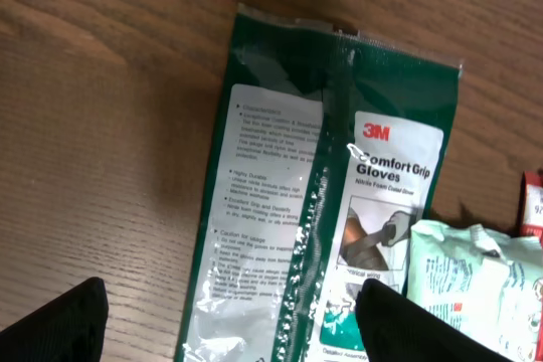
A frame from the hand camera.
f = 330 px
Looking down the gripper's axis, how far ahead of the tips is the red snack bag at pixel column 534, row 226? The red snack bag at pixel column 534, row 226 is 100 millimetres ahead.
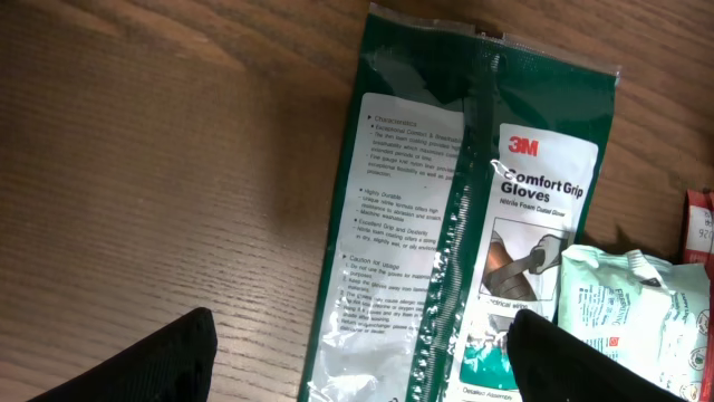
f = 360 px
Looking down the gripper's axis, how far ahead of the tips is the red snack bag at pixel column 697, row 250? The red snack bag at pixel column 697, row 250 is 100 millimetres ahead.
